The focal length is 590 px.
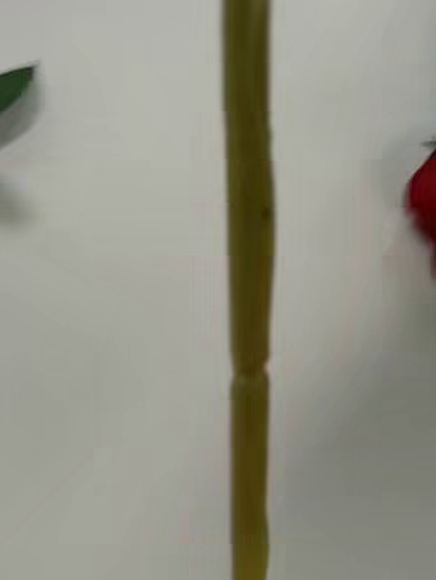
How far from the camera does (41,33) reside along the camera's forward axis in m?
0.433

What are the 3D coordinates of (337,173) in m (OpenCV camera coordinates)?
(0.081, -0.078, 0.405)

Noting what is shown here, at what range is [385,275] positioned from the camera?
14.83 inches

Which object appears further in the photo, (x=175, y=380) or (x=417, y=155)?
(x=417, y=155)

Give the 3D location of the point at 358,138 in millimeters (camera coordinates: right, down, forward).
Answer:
(98, -105, 418)

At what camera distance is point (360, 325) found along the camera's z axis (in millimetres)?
362

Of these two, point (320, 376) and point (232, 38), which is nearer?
point (320, 376)

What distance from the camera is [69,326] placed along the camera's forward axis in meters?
0.349

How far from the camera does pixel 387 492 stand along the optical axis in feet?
1.059

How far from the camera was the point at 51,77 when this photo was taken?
419mm

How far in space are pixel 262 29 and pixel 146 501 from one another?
339 millimetres

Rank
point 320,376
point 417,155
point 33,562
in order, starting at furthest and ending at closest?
point 417,155
point 320,376
point 33,562

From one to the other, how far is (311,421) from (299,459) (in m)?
0.023

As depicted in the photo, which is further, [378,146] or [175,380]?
[378,146]

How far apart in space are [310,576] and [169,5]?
1.310ft

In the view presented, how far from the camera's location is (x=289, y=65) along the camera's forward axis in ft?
1.438

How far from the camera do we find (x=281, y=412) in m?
0.337

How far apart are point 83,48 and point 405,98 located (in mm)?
229

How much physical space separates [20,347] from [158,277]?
9.0cm

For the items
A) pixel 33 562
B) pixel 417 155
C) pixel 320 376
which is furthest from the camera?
pixel 417 155

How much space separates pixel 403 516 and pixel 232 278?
17.3 cm

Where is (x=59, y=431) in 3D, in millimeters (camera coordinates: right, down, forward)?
(-87, 79, 324)

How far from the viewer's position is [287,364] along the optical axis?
1.143ft
